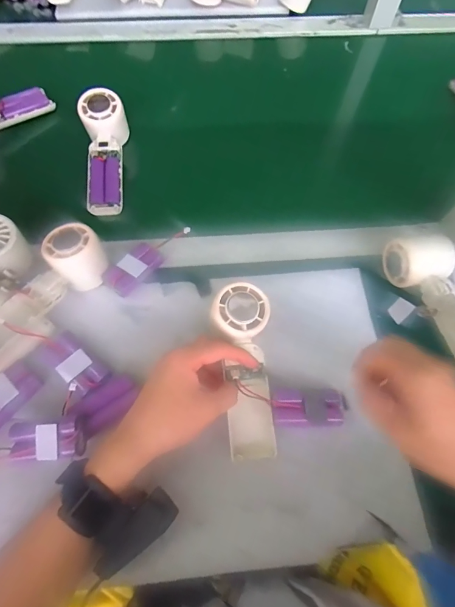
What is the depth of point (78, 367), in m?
0.350
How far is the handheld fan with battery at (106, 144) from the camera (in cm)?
47.6
